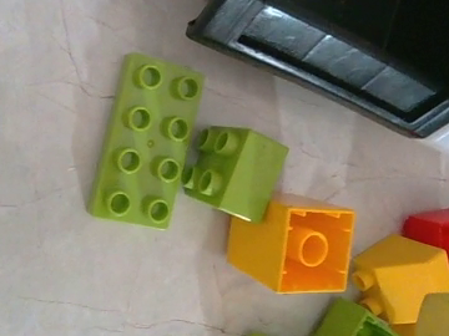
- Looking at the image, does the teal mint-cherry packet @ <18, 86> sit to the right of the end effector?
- not visible
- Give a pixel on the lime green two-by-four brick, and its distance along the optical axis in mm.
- <146, 141>, 186 millimeters
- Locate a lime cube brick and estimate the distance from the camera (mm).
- <235, 173>, 176 millimeters
